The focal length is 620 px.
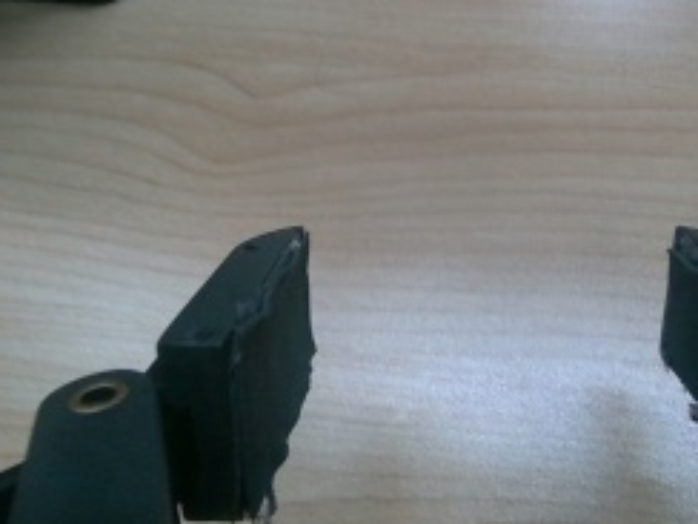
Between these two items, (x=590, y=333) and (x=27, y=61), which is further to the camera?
(x=27, y=61)

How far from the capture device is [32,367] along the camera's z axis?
168 mm

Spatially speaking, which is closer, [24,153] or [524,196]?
[524,196]

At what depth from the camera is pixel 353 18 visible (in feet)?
0.663

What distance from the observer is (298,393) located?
0.094m

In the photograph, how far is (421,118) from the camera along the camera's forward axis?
0.178 m

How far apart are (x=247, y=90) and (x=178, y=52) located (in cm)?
3.2

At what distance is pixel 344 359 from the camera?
15.0 centimetres

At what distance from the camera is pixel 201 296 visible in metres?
0.083

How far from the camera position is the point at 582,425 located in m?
0.131

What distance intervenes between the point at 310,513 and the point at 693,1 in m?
0.181

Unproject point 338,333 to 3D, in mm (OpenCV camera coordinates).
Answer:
(-2, 17, 153)

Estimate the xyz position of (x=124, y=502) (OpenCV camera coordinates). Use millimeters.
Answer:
(-19, 20, 57)

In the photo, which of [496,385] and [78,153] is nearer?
[496,385]

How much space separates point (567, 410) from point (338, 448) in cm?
5.1

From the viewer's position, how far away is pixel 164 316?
16.6cm

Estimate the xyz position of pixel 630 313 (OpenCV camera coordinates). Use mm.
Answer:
(66, 12, 139)

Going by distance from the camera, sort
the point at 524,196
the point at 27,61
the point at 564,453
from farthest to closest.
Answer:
1. the point at 27,61
2. the point at 524,196
3. the point at 564,453

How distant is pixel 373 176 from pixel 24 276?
9.9 cm

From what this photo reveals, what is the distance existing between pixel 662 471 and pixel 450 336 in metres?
0.054

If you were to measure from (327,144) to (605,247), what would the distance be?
0.271 feet

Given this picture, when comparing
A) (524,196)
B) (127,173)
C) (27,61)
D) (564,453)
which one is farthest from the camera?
(27,61)

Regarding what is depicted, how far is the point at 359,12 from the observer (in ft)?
0.666
